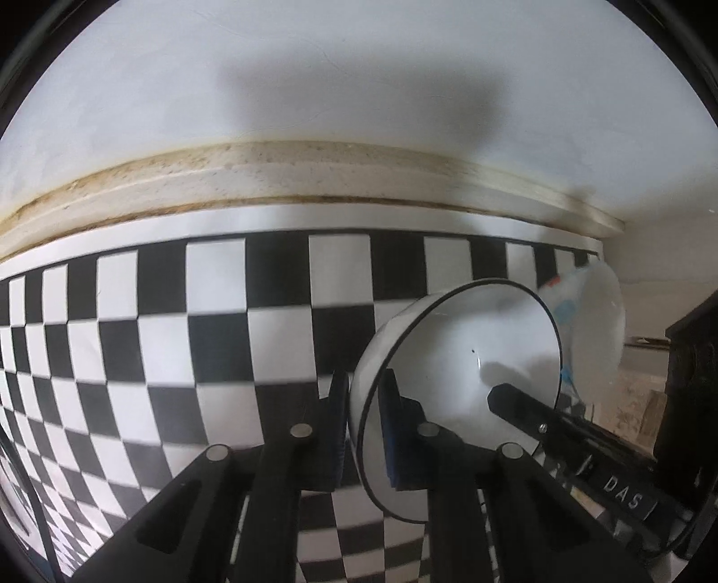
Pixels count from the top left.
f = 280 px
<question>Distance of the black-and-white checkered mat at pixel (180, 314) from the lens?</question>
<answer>Approx. 0.135 meters.</answer>
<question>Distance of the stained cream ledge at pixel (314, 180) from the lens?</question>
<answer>Approx. 0.150 meters.</answer>
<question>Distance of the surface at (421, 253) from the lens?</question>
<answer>Approx. 0.173 meters.</answer>
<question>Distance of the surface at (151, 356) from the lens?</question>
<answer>Approx. 0.130 meters.</answer>
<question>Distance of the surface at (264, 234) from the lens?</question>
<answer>Approx. 0.148 meters.</answer>
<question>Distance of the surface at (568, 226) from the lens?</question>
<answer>Approx. 0.221 meters.</answer>
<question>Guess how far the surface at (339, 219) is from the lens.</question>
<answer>Approx. 0.159 meters.</answer>
